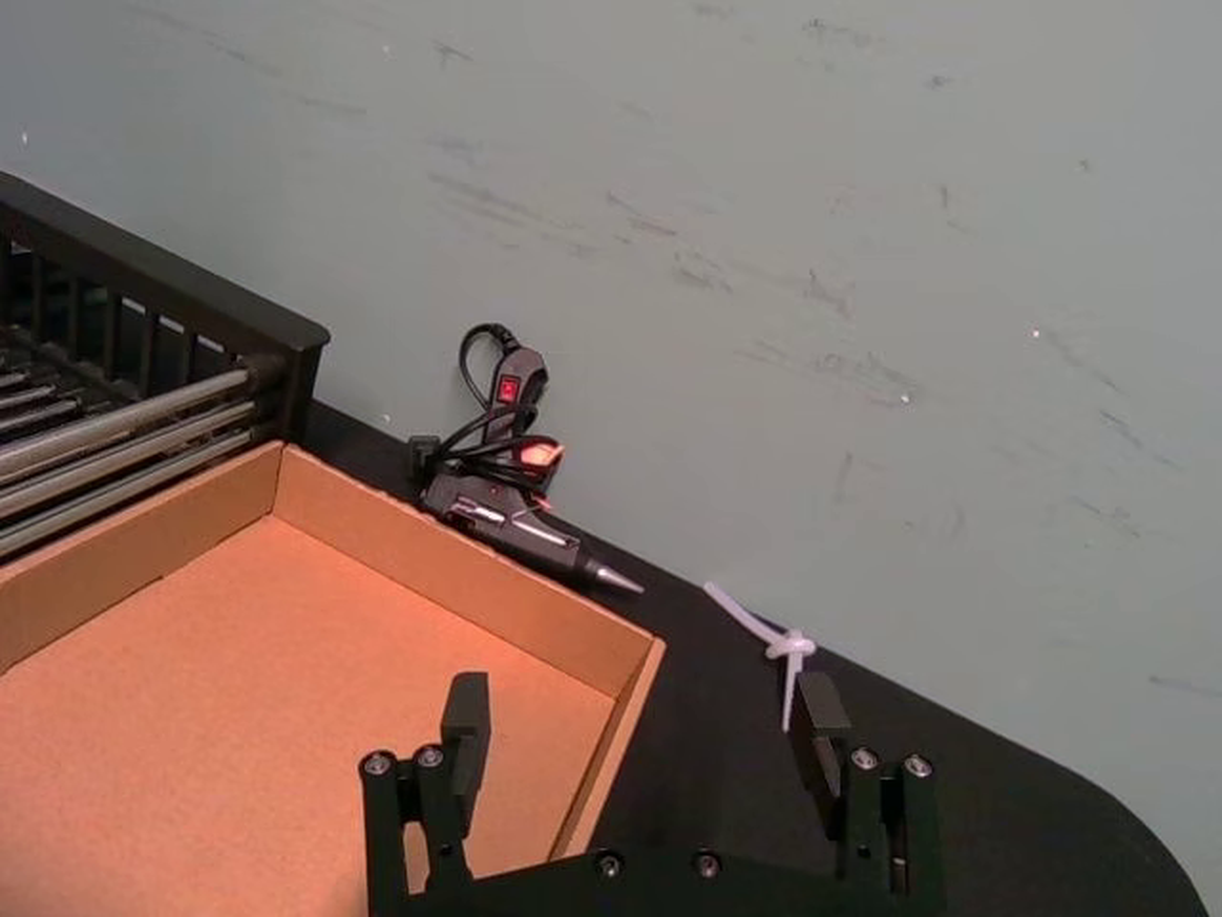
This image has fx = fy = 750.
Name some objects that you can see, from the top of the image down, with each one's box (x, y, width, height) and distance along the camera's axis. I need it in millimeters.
- black metal rack: [0, 172, 330, 386]; 393 mm
- black glue gun: [409, 325, 234, 267]; 393 mm
- cardboard box: [0, 443, 663, 474]; 272 mm
- white zip tie: [703, 581, 114, 151]; 390 mm

